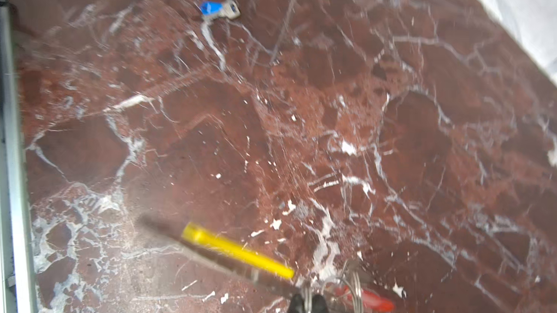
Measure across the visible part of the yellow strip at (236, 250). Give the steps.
True span ≈ 12.1 cm
Edges: (184, 230), (294, 274)
Span in the image = √((294 - 184)² + (274 - 230)²) = 118 px
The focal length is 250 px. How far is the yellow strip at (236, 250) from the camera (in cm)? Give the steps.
Depth = focal length × true span / span in the image = 250 × 12.1 / 118 = 25.6 cm
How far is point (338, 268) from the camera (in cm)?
26.4
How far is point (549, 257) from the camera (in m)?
0.296
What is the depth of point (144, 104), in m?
0.307
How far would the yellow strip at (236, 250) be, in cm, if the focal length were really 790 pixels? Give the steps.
Depth = focal length × true span / span in the image = 790 × 12.1 / 118 = 81.0 cm
